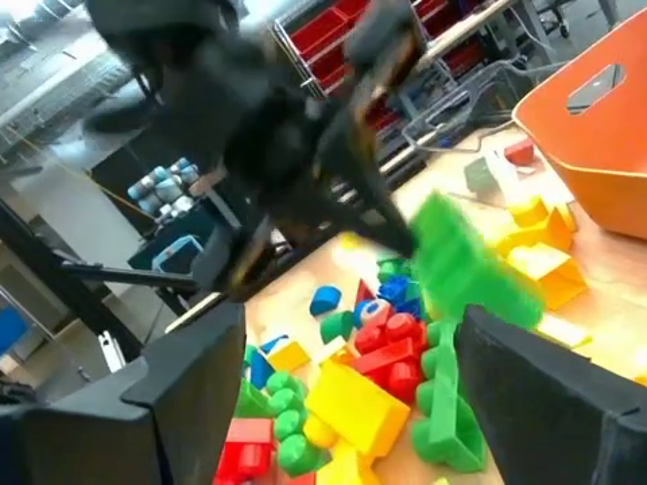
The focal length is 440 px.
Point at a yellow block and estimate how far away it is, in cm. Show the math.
Location: (352, 404)
Endpoints: (338, 433), (372, 382)
Span in the image = √((372 − 338)² + (433 − 382)²) = 61 px
True span ≈ 4.0 cm
Depth = focal length × true span / span in the image = 440 × 4.0 / 61 = 28.9 cm
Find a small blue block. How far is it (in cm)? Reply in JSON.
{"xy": [328, 295], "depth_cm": 55.1}
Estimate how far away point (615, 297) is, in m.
0.301
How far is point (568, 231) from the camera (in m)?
0.373
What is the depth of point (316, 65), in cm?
348.8
